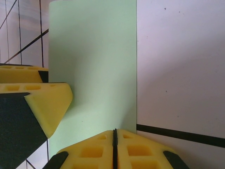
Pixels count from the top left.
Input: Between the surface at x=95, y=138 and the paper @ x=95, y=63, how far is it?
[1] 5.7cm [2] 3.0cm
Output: 1
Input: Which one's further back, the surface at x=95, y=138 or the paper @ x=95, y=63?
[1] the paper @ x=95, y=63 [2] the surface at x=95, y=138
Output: 1
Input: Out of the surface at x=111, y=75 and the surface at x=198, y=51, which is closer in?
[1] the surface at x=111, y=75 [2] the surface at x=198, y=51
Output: 2
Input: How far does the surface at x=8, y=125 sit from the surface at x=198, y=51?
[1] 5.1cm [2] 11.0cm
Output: 2
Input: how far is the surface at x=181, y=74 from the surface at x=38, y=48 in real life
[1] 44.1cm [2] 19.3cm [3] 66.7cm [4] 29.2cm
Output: 2
